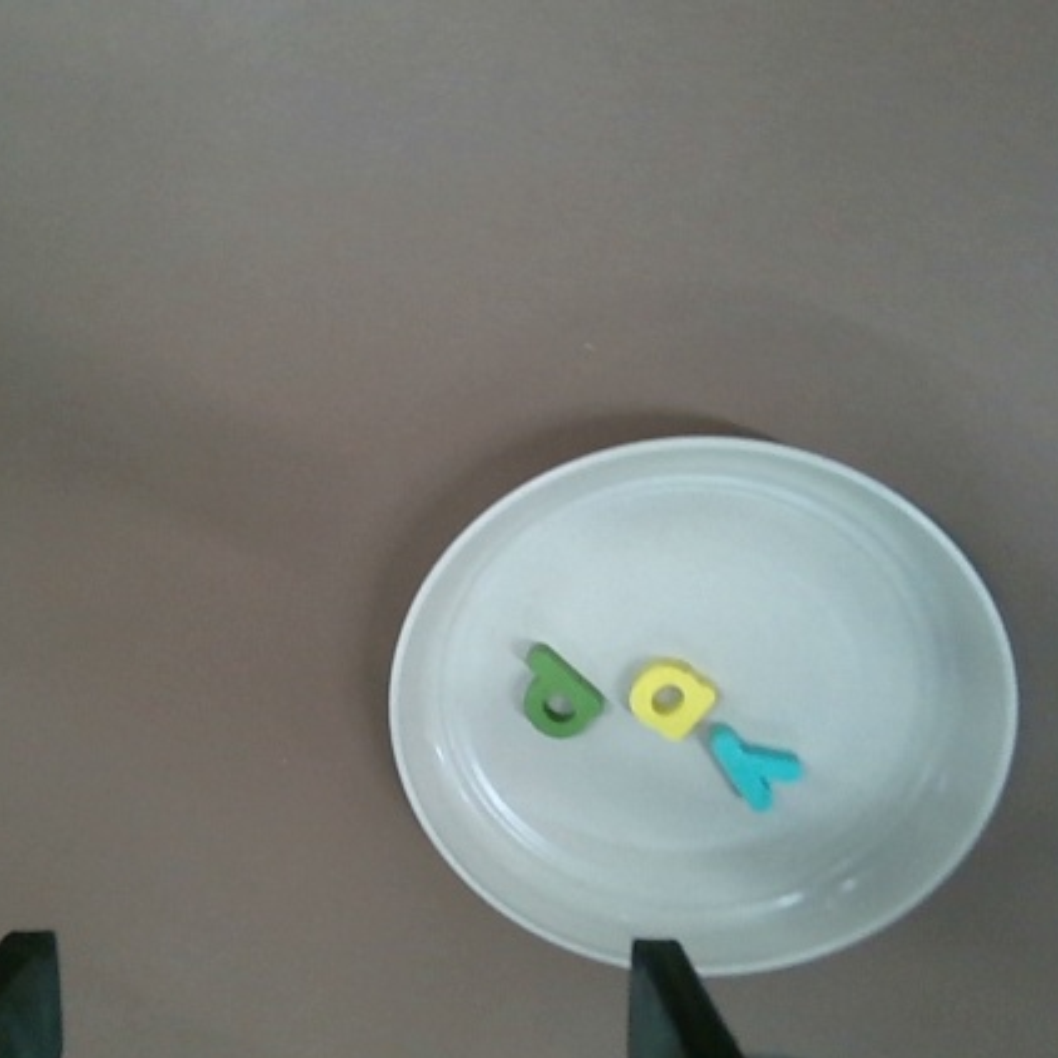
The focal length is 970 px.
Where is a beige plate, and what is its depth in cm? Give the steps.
Position in the image: (826, 577)
Edge pixels: (393, 671), (1014, 737)
Size in pixels = sqrt((1014 - 393)**2 + (737 - 671)**2) = 624 px
Actual size ~ 19.6 cm
Distance from the camera = focal length * actual size / size in pixels = 970 * 19.6 / 624 = 30.5 cm
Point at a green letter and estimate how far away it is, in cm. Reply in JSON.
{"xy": [560, 690], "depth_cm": 33.7}
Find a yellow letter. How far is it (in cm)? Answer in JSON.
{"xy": [668, 695], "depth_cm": 33.5}
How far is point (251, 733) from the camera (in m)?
0.38
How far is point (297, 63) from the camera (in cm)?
29.3
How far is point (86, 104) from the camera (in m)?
0.31
